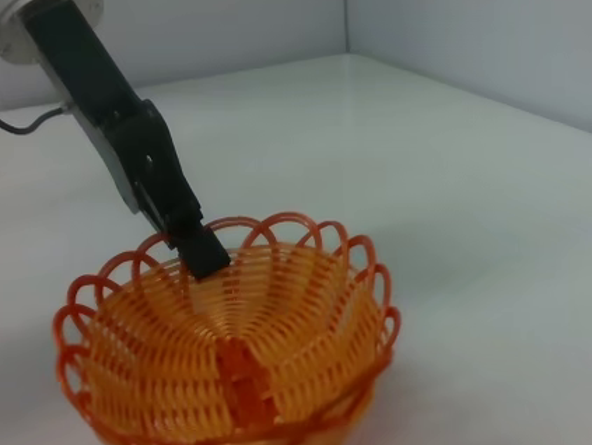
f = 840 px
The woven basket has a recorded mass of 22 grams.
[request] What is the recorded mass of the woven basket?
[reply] 22 grams
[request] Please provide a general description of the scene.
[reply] An orange woven basket with a looped rim is positioned in front of a plain white surface. A black gripper finger extends from the upper left to the basket, and a red object is visible in the basket area. The background is pale and otherwise uncluttered.
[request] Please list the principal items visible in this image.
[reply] Woven basket, black gripper finger, red object, white surface
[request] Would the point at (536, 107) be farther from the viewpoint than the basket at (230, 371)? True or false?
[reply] True.
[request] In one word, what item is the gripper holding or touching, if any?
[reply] Basket
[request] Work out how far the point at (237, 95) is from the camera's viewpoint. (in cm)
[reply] 90.1
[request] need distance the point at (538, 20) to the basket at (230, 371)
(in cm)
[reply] 49.5
